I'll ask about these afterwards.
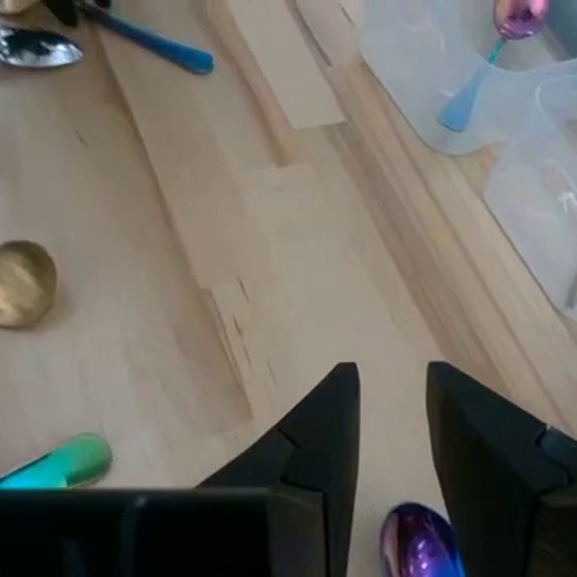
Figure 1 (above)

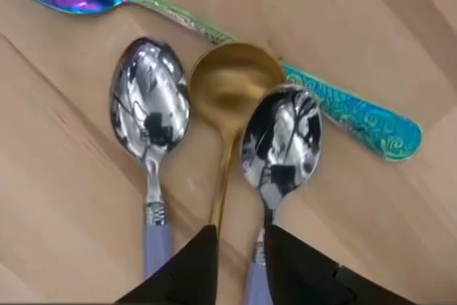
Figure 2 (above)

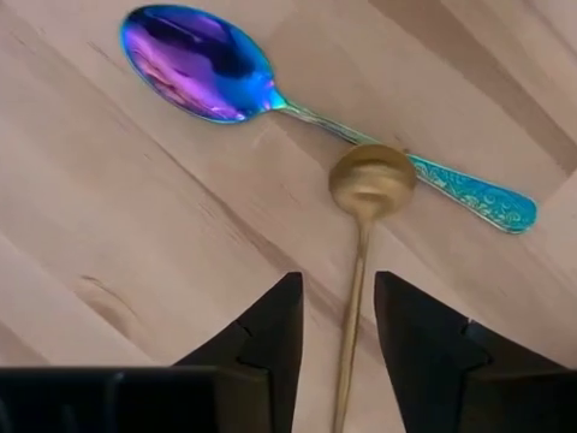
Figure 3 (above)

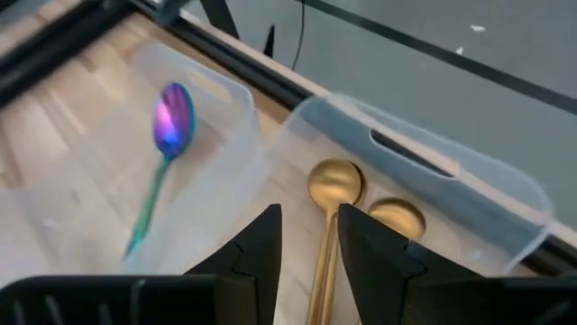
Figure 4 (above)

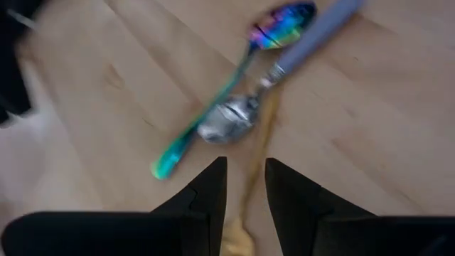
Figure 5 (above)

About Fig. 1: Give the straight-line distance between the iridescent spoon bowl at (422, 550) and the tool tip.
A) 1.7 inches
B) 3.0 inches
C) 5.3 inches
C

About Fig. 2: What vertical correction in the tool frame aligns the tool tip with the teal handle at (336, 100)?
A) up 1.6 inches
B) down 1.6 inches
A

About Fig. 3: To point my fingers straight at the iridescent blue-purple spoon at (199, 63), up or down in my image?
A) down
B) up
B

